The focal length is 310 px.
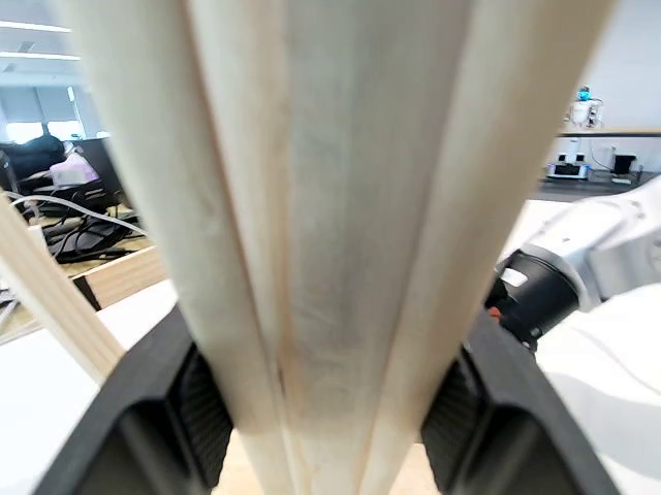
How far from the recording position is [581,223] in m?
0.213

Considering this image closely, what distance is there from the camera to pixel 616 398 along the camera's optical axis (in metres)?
0.244

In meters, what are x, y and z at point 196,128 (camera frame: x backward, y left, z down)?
(-0.040, 0.017, -0.016)

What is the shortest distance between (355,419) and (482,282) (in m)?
0.040

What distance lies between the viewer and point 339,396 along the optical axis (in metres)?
0.063

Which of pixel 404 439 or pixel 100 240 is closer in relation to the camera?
pixel 404 439

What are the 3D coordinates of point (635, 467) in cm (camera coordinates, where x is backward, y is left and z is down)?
(-19.4, -19.4, 13.4)

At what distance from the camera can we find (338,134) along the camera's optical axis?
0.040 meters

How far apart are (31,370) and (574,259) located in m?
0.464

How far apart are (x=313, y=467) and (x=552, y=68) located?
0.090 metres

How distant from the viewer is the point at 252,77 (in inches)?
1.49

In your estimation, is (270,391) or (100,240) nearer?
(270,391)

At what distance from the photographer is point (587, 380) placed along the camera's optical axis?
263mm

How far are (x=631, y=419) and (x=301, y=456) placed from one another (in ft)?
0.927

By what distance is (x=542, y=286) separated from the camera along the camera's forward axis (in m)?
0.213

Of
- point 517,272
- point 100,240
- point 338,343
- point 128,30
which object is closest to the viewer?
point 128,30

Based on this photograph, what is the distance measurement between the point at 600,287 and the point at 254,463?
0.235 m

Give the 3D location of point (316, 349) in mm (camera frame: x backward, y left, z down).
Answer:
(-57, 2, 17)

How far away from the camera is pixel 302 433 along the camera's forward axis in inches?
2.77

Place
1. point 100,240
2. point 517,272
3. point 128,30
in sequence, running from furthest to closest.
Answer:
point 100,240 → point 517,272 → point 128,30

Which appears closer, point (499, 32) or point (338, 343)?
point (499, 32)

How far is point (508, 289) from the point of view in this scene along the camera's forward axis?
0.220 m
